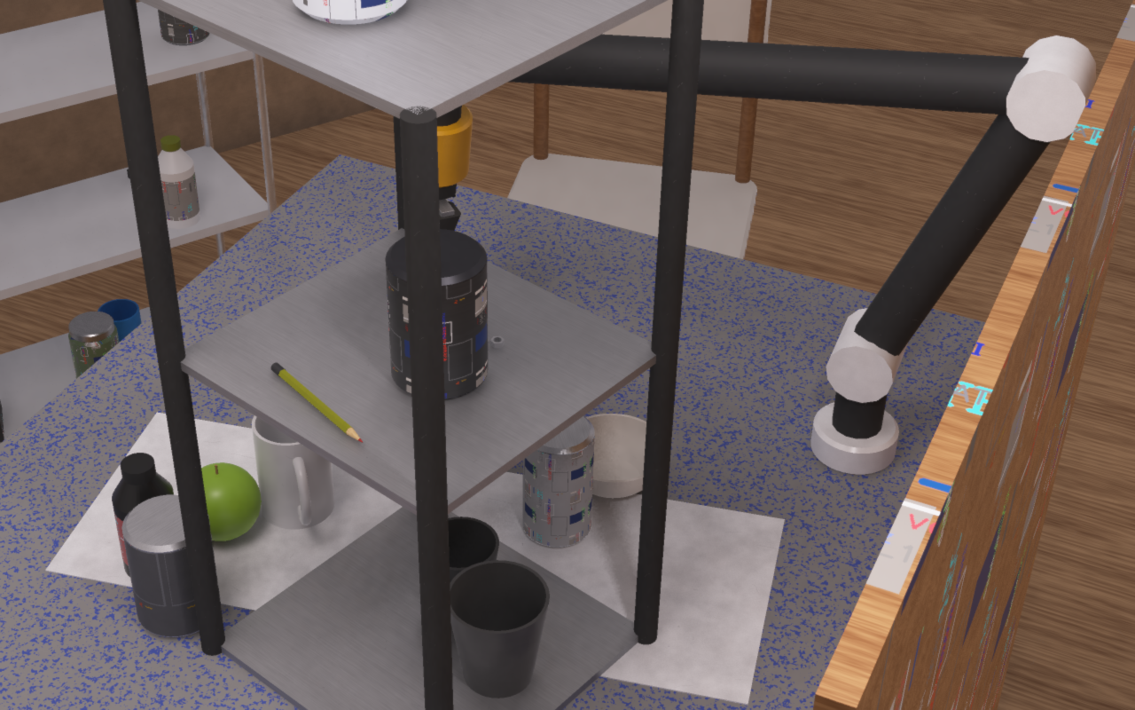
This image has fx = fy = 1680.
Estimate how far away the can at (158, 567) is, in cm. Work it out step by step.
Real span ≈ 12.3 cm
Opposite edges: (148, 500), (169, 636)
Apparent span = √((169 − 148)² + (636 − 500)²) = 138 px
Depth = focal length × real span ÷ apparent span = 1680 × 12.3 ÷ 138 = 149.7 cm
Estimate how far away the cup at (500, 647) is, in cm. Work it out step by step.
Real span ≈ 11.5 cm
Opposite edges: (498, 560), (502, 696)
Apparent span = √((502 − 498)² + (696 − 560)²) = 136 px
Depth = focal length × real span ÷ apparent span = 1680 × 11.5 ÷ 136 = 142.1 cm
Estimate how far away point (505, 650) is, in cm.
139.1
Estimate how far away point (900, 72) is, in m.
1.46
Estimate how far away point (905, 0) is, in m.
4.86
